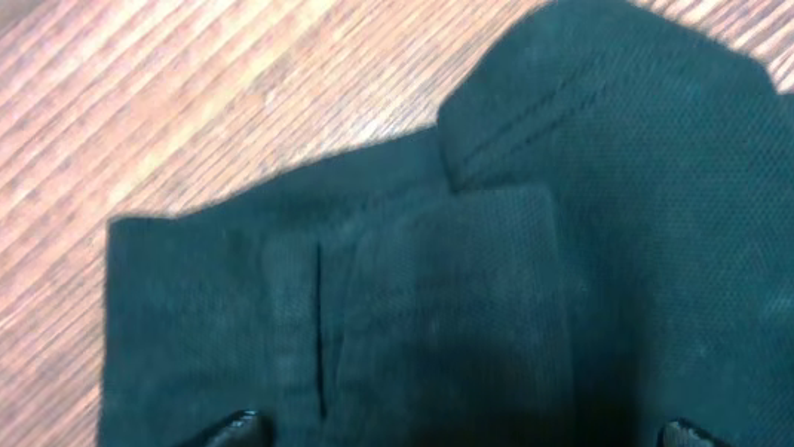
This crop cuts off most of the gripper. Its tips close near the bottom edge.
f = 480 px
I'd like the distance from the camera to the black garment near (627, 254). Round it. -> Around 10 cm.
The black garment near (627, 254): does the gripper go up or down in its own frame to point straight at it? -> Move up.
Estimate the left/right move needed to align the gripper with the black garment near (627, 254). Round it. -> Around 3 cm to the right.
